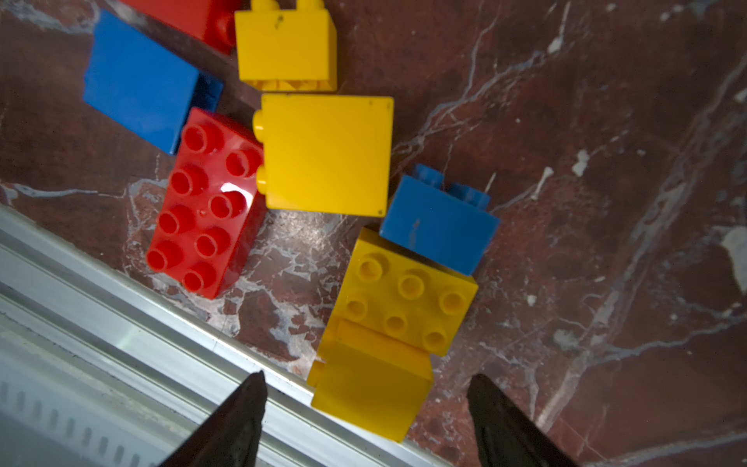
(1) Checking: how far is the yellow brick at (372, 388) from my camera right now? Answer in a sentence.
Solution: The yellow brick at (372, 388) is at a depth of 4 inches.
